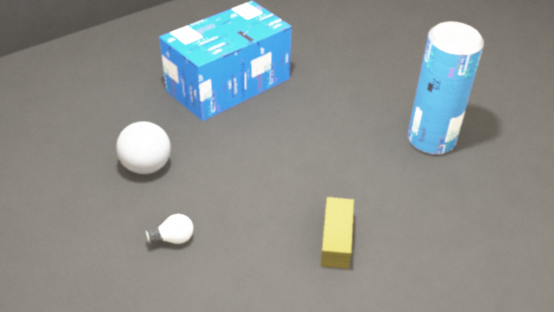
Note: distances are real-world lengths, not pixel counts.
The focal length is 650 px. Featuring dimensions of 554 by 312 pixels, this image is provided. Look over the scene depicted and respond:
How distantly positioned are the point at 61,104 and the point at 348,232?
355 millimetres

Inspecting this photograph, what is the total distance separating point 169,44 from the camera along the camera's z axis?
691mm

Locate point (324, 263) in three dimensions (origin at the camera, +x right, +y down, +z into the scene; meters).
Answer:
(0.042, 0.095, 0.567)

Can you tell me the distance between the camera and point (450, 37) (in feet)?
1.978

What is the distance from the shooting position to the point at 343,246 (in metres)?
0.558

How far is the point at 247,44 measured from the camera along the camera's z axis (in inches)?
27.36

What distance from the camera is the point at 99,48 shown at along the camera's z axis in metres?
0.808

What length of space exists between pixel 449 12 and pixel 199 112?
16.06 inches

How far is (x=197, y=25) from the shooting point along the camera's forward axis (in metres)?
0.719

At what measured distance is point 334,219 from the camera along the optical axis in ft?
1.906

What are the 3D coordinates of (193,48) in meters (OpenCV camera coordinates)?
(-0.085, -0.111, 0.686)

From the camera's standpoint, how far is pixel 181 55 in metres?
0.681

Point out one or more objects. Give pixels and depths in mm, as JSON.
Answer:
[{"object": "ball", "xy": [143, 147], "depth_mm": 618}, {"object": "block", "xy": [337, 233], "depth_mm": 569}, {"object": "box", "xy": [226, 59], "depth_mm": 685}, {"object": "can", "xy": [444, 86], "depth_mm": 617}]

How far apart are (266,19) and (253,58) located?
0.173 ft

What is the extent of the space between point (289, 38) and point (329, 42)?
0.114 metres
